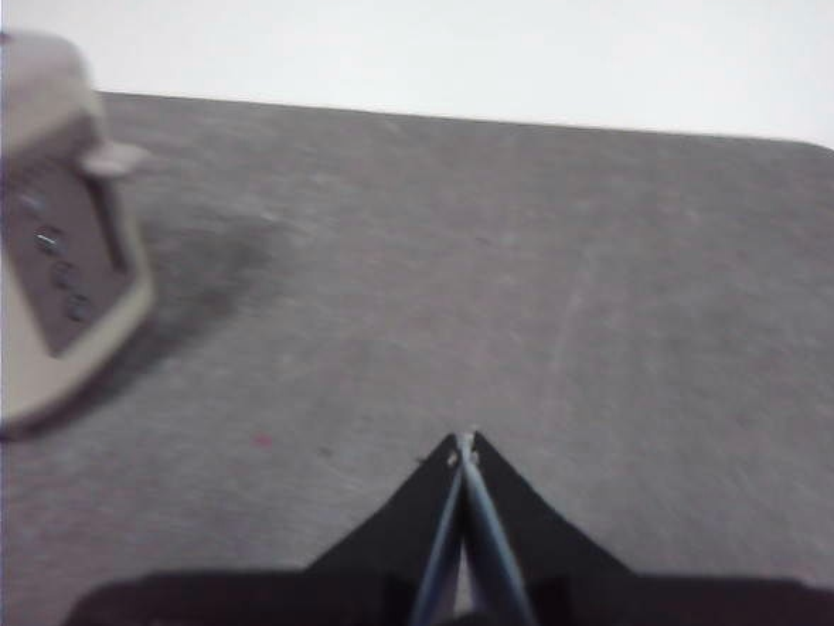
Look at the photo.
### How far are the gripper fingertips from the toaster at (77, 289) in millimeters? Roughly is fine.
about 298 mm

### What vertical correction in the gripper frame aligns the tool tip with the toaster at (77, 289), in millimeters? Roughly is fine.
down by 32 mm

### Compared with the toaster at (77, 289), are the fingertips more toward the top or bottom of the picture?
bottom

